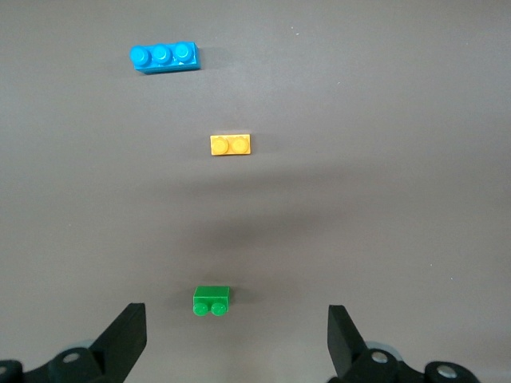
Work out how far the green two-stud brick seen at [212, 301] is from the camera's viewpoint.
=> Around 0.554 metres.
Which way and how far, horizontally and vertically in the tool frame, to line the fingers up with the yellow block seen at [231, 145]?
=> To line the gripper up with the yellow block seen at [231, 145] in its own frame, it should move 0.031 metres to the left and 0.111 metres up.
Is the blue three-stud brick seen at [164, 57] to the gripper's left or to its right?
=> Hmm, left.
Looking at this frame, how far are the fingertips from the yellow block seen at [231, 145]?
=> Something like 0.353 metres.
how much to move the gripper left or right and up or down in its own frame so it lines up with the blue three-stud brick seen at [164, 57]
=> It's 0.125 metres to the left and 0.237 metres up in the gripper's frame.
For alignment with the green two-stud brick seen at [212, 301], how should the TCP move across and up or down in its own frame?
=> The in-plane displacement from the gripper axis to the green two-stud brick seen at [212, 301] amounts to 0.072 metres to the left and 0.162 metres down.
